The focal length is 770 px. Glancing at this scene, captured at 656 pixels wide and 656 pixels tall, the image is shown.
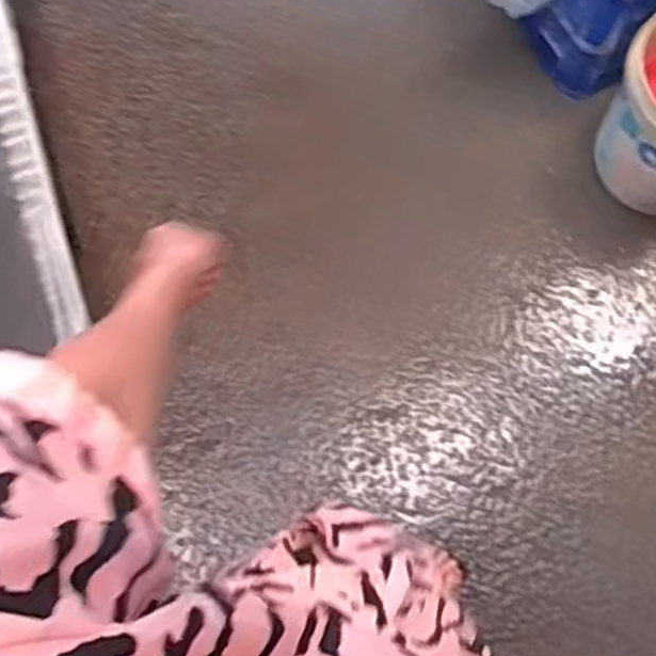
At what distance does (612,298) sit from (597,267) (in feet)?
0.243

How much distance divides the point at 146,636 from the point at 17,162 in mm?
1381

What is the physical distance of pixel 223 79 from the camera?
161.9 cm

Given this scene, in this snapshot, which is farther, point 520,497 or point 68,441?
point 520,497

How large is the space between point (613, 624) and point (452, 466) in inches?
14.65

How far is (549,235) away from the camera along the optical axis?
59.25 inches

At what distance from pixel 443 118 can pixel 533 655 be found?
1047mm

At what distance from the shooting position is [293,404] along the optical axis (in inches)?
56.32

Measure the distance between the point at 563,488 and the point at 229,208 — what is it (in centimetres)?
83.0

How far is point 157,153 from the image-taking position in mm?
1568

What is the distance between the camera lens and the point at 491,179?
1.571 m

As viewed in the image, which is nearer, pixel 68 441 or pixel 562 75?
pixel 68 441

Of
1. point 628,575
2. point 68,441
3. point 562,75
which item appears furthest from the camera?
point 562,75

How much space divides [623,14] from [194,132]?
87.4 cm

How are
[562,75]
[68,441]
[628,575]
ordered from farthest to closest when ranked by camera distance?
1. [562,75]
2. [628,575]
3. [68,441]

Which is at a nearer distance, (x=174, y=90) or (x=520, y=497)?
(x=520, y=497)

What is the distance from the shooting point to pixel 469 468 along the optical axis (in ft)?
4.492

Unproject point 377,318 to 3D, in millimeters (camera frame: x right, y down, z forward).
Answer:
(99, -25, 1472)

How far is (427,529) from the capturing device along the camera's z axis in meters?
1.354

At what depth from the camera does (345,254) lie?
4.986 ft

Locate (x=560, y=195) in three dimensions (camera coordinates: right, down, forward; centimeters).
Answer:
(48.6, -27.9, 153.0)

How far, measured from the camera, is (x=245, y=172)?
5.147 ft

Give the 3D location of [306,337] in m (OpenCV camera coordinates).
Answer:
(-0.033, 0.010, 1.462)
